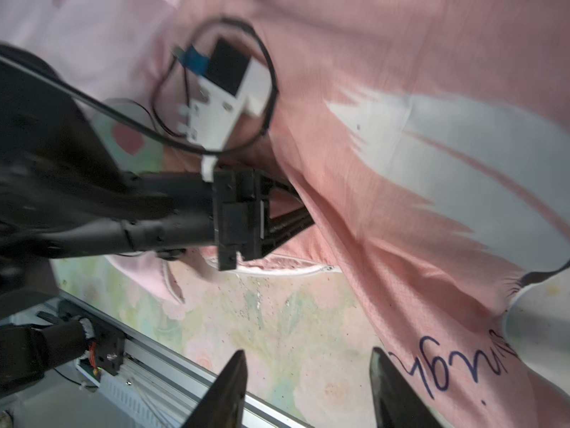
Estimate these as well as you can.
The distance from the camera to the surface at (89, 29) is 9.6 inches.
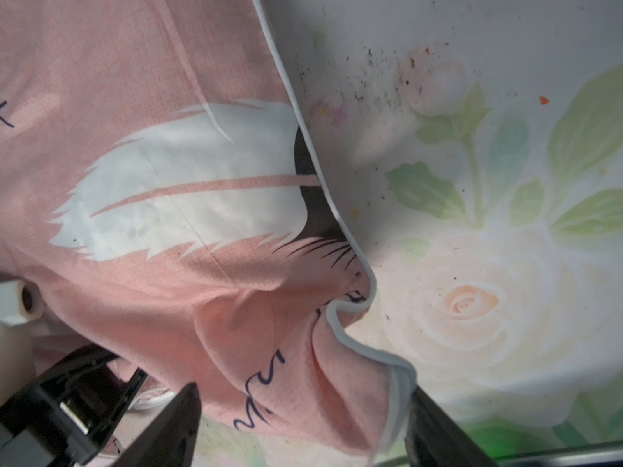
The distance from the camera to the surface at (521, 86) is 6.3 inches.
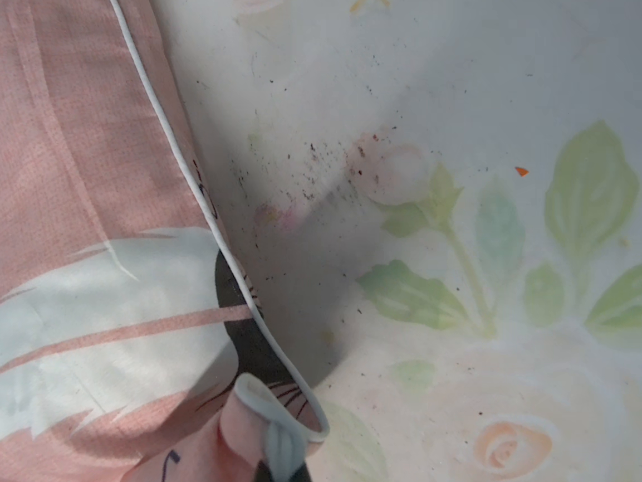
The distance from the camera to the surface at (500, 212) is 7.4 inches.
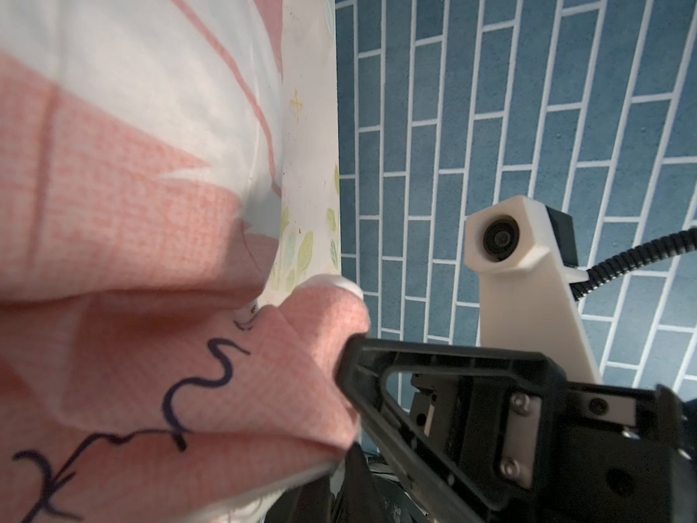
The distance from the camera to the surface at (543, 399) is 4.0 inches.
